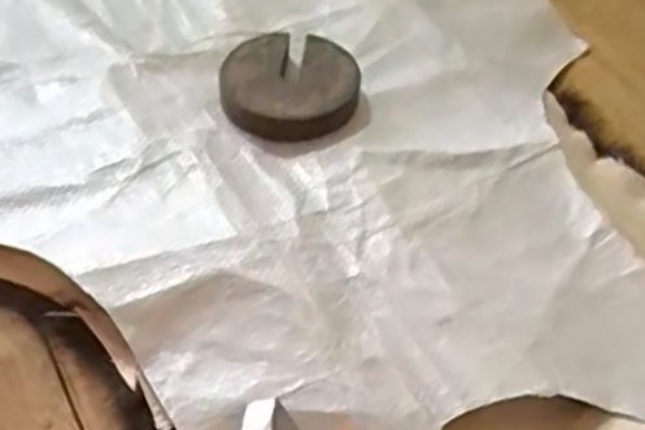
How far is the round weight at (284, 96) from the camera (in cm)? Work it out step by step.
Opposite edges: (219, 87), (360, 87)
Actual span ≈ 10.1 cm
Span in the image = 360 - 219 = 141 px
Focal length ≈ 840 px
Depth = focal length * actual span / span in the image = 840 * 10.1 / 141 = 60.2 cm
